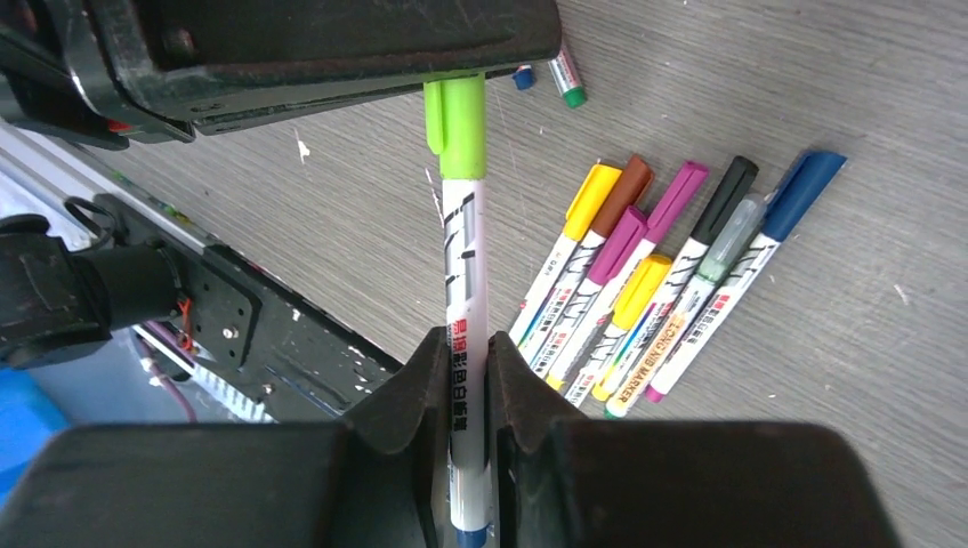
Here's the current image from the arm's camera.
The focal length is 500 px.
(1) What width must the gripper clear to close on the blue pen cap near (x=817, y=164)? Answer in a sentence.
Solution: The span of the blue pen cap near (x=817, y=164) from edge to edge is 0.6 inches.
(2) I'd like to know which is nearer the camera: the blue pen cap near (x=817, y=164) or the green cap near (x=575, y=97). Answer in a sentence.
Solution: Between the blue pen cap near (x=817, y=164) and the green cap near (x=575, y=97), the one that comes first in depth is the blue pen cap.
